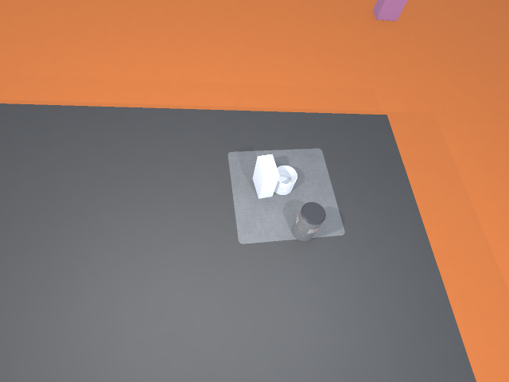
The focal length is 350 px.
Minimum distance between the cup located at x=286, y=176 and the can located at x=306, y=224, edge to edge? 91 mm.
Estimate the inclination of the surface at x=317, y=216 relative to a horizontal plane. 0 degrees.
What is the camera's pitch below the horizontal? 59 degrees.
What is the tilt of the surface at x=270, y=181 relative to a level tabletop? 89 degrees.
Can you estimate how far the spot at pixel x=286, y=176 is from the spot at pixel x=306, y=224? 224 mm.
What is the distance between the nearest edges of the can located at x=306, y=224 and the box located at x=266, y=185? 104 mm.
